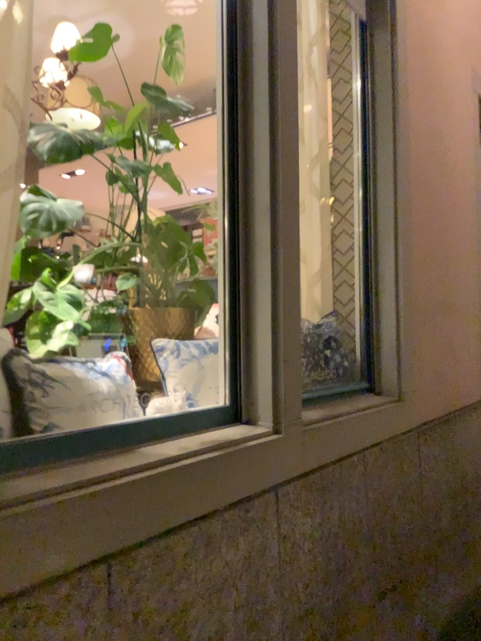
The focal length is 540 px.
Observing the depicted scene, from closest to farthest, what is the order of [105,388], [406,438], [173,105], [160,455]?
[160,455] < [105,388] < [173,105] < [406,438]

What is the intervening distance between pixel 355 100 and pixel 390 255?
0.80 m

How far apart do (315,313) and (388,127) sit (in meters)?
0.98

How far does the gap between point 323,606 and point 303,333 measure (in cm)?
103

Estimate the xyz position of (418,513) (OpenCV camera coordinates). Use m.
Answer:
(0.84, 0.93, 2.50)

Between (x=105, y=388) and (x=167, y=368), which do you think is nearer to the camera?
(x=105, y=388)

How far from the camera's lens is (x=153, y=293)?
2049 mm

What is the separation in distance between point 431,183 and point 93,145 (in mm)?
2068

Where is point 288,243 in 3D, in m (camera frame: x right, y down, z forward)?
(0.15, -0.22, 1.66)

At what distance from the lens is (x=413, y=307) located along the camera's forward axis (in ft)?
8.69

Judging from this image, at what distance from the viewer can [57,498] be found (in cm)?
100

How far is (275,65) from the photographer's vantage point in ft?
5.64

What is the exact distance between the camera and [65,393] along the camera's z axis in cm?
130

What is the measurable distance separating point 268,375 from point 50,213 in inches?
32.0

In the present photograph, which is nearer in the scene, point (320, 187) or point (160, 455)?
point (160, 455)

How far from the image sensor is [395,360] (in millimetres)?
2490

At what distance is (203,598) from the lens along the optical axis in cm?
128

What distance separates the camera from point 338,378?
2395 millimetres

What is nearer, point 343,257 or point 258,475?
point 258,475

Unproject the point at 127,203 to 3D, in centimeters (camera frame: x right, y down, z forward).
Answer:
(-42, -41, 200)

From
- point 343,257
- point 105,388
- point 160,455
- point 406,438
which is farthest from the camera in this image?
point 343,257

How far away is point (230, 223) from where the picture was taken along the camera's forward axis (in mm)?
1751

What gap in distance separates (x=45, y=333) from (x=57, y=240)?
472 millimetres
